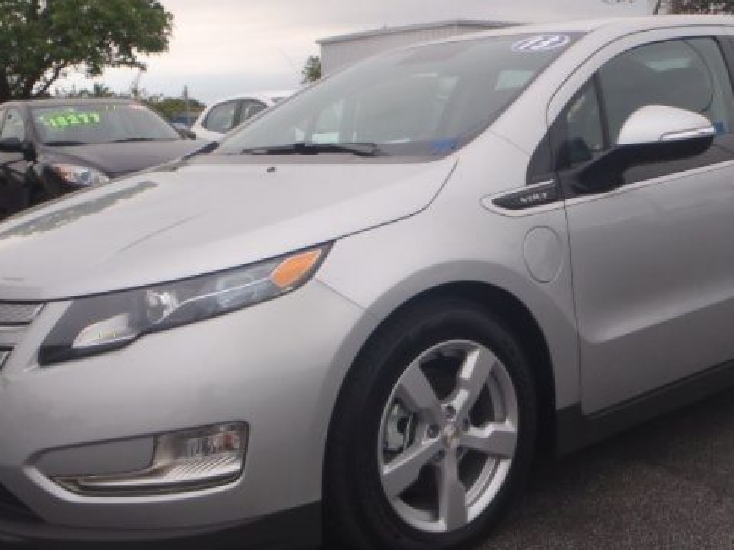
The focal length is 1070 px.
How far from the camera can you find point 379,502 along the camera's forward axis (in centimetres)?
281

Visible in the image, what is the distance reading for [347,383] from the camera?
274cm

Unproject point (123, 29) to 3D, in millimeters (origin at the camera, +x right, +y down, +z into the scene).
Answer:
(-11181, -11303, 49607)

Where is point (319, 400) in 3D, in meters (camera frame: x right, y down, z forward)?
(-0.12, 0.31, 2.66)

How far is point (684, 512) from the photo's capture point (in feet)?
10.8

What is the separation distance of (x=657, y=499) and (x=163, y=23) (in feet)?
165

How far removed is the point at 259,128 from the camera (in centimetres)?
427

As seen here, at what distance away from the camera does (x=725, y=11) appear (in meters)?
20.9

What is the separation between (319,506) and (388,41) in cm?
2783

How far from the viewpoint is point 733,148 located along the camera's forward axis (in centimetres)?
381

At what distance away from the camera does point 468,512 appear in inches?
120

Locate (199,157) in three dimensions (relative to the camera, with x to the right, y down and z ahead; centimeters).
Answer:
(-65, -46, 420)

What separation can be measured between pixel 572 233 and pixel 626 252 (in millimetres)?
243

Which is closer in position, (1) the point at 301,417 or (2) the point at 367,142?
(1) the point at 301,417

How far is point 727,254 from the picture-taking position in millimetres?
3694

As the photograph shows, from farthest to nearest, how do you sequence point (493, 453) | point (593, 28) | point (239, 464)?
point (593, 28) → point (493, 453) → point (239, 464)

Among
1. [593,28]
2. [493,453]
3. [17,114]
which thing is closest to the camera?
[493,453]

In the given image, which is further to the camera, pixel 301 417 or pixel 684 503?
pixel 684 503

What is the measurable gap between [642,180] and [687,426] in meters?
1.16

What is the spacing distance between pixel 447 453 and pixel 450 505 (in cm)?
15

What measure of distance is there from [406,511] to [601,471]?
3.40 feet

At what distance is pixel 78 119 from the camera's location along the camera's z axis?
10436 millimetres

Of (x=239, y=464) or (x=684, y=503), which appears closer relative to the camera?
(x=239, y=464)
